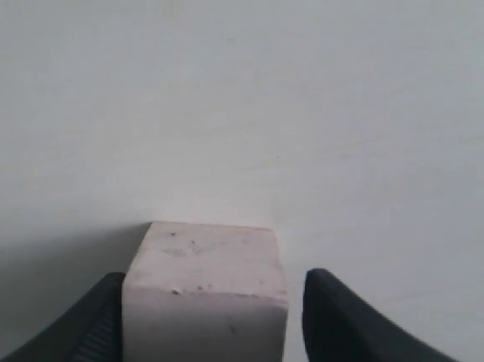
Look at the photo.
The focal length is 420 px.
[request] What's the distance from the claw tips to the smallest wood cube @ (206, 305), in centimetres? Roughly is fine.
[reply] 2 centimetres from the fingertips.
